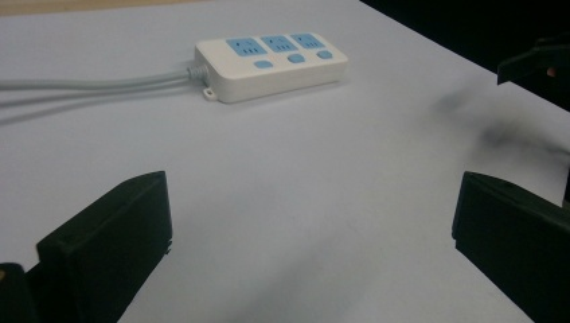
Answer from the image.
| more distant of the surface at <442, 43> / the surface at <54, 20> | the surface at <442, 43> |
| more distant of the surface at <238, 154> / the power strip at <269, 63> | the power strip at <269, 63> |
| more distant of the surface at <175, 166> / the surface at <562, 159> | the surface at <562, 159> |
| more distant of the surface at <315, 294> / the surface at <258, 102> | the surface at <258, 102> |
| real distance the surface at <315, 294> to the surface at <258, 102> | 18.5 centimetres |
